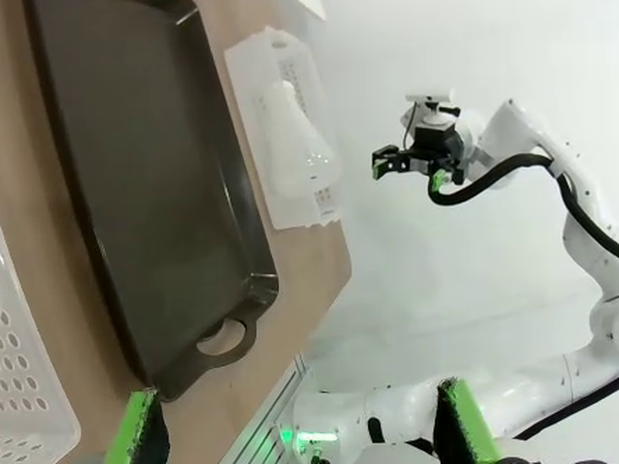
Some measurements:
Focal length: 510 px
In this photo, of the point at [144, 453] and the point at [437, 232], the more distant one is the point at [437, 232].
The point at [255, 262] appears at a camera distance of 0.60 m.
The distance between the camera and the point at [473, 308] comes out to 1.77 m.
